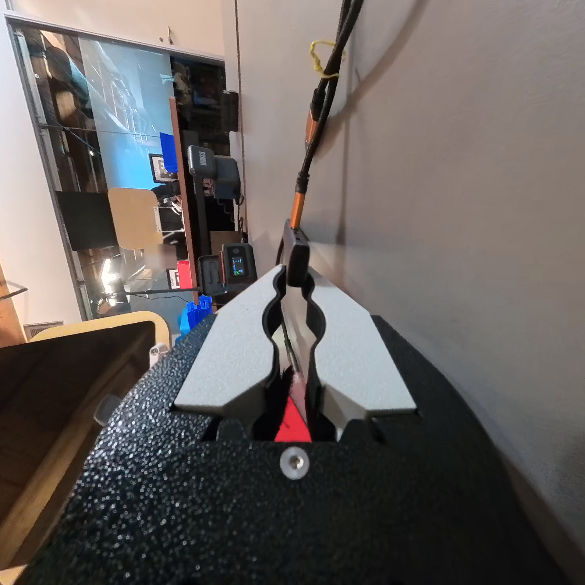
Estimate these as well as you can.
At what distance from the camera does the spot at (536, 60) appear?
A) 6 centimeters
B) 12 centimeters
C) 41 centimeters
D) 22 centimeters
A
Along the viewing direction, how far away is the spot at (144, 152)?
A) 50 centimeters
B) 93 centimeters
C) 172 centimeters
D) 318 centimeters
D
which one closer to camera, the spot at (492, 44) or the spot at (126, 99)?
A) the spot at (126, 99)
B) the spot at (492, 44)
B
